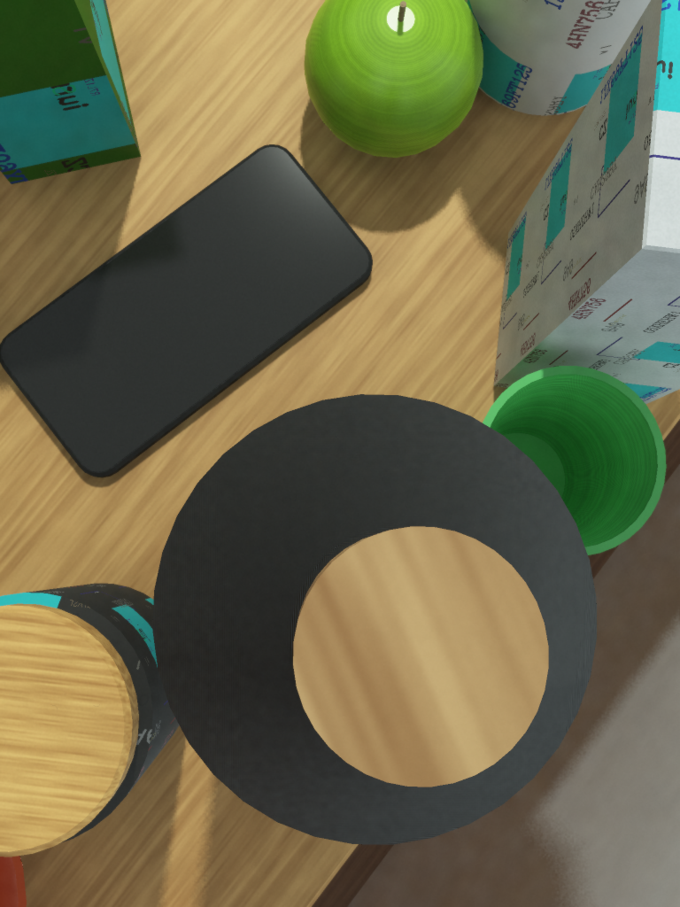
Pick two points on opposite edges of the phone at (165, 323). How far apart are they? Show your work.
True size ≈ 15.8 cm
Edge pixels: (42, 418), (328, 199)
Apparent size = √((328 − 42)² + (418 − 199)²) = 360 px
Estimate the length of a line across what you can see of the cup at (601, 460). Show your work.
True size ≈ 6.5 cm
Edge pixels: (532, 373), (648, 518)
Apparent size = √((648 − 532)² + (518 − 373)²) = 186 px
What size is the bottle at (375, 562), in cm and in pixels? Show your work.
True size ≈ 8.6 cm
Edge pixels: (369, 843), (380, 395)
Apparent size = √((380 − 369)² + (843 − 395)²) = 448 px
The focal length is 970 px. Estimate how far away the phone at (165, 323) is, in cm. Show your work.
Depth = focal length × true size ÷ apparent size = 970 × 15.8 ÷ 360 = 42.6 cm
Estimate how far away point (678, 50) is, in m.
0.243
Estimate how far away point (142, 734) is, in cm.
30.3
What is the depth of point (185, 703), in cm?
18.0
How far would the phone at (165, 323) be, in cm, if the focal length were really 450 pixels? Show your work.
Depth = focal length × true size ÷ apparent size = 450 × 15.8 ÷ 360 = 19.8 cm
